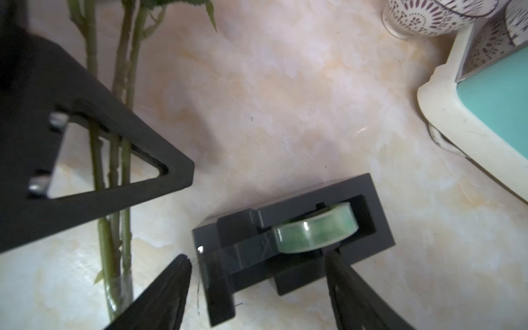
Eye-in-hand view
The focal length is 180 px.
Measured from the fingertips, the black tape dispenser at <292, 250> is 1.9cm away.
